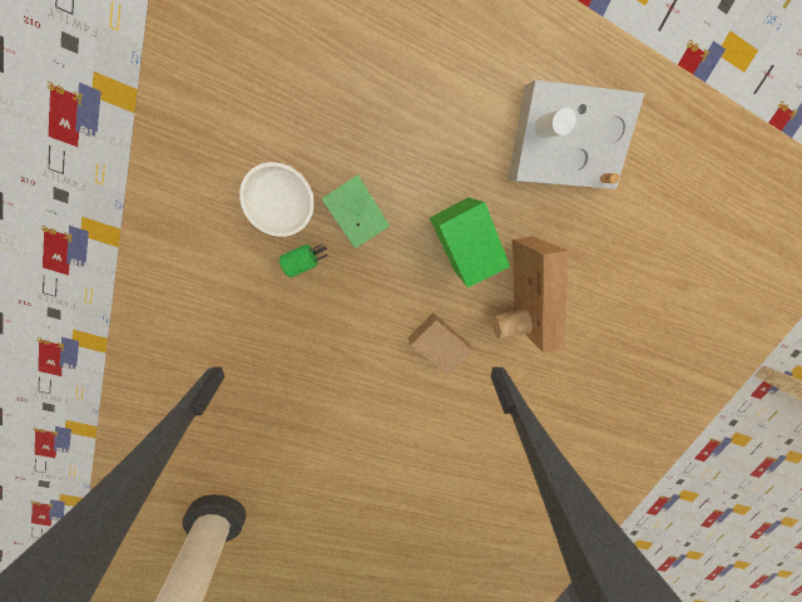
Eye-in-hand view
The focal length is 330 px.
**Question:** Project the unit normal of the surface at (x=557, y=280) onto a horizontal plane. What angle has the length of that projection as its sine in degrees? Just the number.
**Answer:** 0

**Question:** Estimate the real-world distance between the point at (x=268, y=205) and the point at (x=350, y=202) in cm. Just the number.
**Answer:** 9.1

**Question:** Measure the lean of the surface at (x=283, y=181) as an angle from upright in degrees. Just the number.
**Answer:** 90

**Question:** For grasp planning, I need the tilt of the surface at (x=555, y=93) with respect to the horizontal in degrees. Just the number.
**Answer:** 0

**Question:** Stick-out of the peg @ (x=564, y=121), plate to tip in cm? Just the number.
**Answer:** 3.7

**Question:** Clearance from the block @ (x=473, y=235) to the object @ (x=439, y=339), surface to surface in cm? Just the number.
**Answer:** 6.0

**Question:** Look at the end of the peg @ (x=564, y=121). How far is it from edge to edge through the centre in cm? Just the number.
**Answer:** 2.3

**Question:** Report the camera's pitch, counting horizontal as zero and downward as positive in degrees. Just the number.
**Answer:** 68

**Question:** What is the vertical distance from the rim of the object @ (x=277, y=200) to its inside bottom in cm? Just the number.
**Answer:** 1.9

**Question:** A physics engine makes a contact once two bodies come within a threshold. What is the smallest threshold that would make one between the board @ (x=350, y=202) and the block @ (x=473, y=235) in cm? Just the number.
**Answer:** 4.8

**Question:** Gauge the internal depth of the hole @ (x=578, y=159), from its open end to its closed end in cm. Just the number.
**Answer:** 0.6

